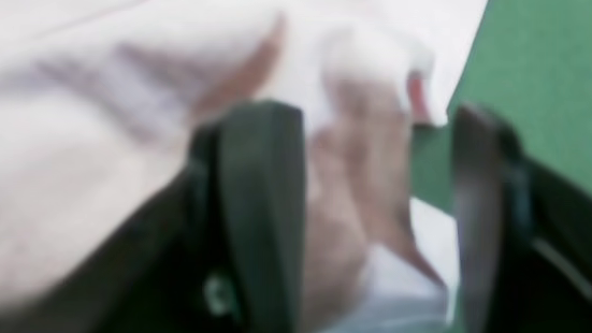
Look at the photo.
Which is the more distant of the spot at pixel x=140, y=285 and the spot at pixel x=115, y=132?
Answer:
the spot at pixel x=115, y=132
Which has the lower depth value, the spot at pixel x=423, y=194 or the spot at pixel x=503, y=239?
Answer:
the spot at pixel x=503, y=239
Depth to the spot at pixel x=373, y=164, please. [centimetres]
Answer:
about 14.9 cm
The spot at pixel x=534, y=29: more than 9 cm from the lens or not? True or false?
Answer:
true
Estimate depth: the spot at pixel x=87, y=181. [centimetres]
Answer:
about 18.4 cm
